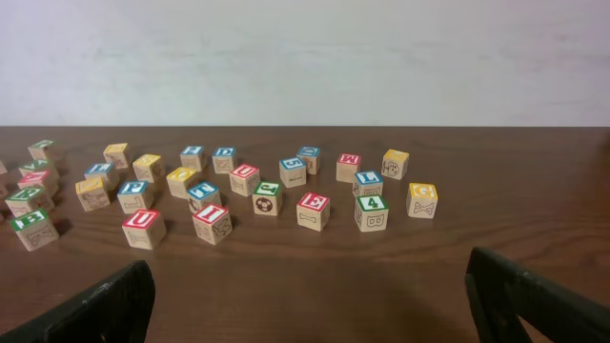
- Check the distance from my fingertips to the light-wood cube at <145, 230>.
- Around 283 millimeters, I'd say.
- Check the distance from my fingertips to the yellow-faced cube at <395, 163>.
- Around 371 millimeters, I'd say.
